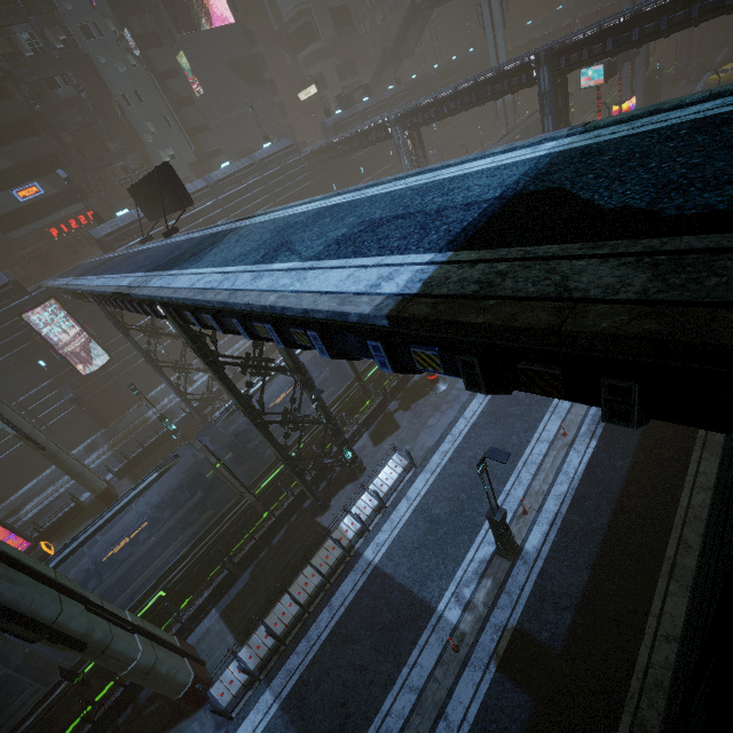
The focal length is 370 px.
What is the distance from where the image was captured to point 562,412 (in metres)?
16.3

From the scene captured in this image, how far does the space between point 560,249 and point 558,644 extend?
12167 millimetres

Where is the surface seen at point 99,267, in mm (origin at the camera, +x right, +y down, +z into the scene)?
(-15152, -5613, 20766)

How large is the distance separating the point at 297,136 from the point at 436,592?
8779 centimetres

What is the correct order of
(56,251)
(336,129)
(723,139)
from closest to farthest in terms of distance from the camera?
(723,139), (56,251), (336,129)

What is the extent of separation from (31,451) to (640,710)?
133ft

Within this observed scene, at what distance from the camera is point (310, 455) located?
64.5 feet

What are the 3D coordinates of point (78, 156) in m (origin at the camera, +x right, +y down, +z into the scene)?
(-30.36, -22.15, 38.62)

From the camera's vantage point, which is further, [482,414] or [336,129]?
[336,129]

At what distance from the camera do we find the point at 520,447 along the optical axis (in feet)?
51.5

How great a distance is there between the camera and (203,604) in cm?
1490

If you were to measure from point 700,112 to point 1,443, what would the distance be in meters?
41.6

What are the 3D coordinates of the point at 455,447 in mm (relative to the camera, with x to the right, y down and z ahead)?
(4113, 3742, 16984)

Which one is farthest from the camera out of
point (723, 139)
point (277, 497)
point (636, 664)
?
point (277, 497)

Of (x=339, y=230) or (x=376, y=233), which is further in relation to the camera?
(x=339, y=230)

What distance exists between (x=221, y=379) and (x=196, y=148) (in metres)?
48.3

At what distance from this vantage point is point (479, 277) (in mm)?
2963

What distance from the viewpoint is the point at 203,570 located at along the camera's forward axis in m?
16.3

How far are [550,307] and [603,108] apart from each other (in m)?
81.6

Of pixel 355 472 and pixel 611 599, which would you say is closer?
pixel 611 599

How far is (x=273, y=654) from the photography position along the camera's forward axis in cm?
1280

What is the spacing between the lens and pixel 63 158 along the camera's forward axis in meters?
37.8

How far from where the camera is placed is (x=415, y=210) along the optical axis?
17.2ft
